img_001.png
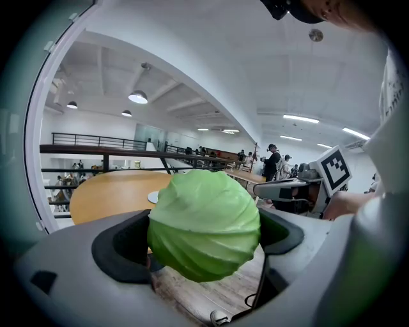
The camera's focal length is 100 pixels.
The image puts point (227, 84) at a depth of 1.91 m.
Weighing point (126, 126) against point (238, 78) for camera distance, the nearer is point (238, 78).
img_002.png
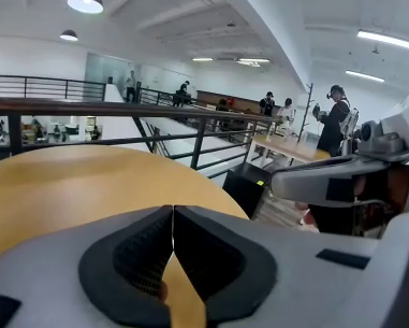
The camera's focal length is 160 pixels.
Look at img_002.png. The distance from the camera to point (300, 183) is 0.15 m.
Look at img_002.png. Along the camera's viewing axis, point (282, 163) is 3.80 m out.
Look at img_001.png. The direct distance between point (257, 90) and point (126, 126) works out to 6.85 m.
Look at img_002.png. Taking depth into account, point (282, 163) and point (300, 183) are 4.05 m apart.
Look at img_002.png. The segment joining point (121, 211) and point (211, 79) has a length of 7.02 m.
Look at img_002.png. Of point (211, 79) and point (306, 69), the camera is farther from point (211, 79).
